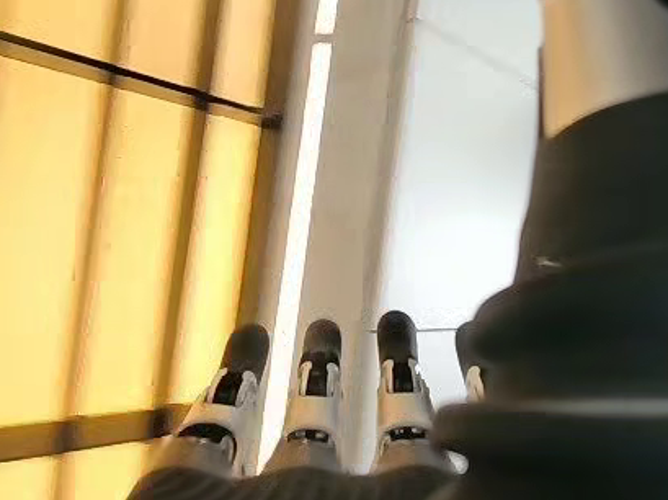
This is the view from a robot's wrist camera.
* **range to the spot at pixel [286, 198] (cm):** 90
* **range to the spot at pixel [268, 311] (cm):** 94
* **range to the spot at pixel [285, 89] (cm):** 93
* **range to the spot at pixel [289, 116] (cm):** 90
